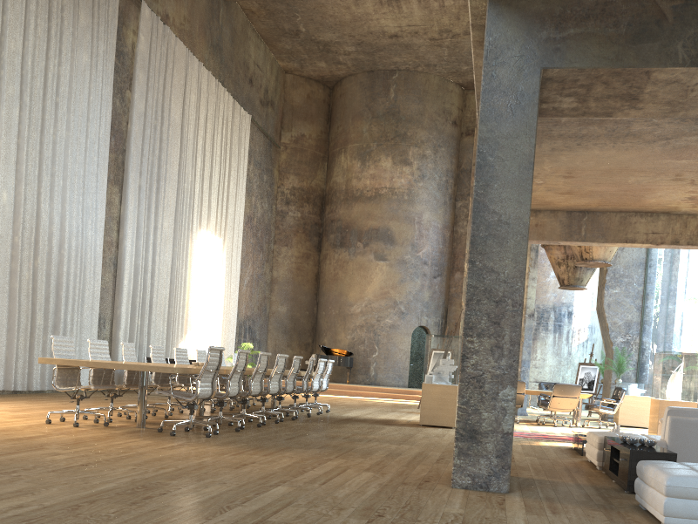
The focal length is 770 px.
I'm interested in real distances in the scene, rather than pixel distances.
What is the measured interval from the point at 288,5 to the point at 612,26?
19593 mm

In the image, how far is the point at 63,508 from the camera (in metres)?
4.01

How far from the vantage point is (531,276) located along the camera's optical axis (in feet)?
64.0

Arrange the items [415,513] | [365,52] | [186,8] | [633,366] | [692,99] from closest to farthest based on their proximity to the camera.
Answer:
1. [415,513]
2. [692,99]
3. [633,366]
4. [186,8]
5. [365,52]

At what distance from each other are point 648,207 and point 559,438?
4103 mm

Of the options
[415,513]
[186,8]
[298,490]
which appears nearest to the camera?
[415,513]

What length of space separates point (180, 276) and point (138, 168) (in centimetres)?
346

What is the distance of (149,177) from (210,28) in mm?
5966

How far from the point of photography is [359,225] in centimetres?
2822

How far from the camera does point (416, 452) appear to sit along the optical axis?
8261 mm

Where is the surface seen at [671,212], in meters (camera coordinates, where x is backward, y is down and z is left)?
(-13.15, -0.80, -5.37)

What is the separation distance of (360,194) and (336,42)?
508cm

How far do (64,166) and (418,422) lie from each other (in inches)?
323

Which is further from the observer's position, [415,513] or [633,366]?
[633,366]

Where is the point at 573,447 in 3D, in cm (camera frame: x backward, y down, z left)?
(-1023, 251, -307)

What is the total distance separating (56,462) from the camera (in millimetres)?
5678

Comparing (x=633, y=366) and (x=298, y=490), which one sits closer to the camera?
(x=298, y=490)

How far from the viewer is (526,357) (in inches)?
759

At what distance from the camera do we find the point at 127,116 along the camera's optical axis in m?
17.7

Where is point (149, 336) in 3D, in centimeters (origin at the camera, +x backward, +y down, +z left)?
(-1833, 179, 480)

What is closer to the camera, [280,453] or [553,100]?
[553,100]

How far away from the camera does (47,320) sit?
14191 millimetres

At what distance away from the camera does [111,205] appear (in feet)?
55.6
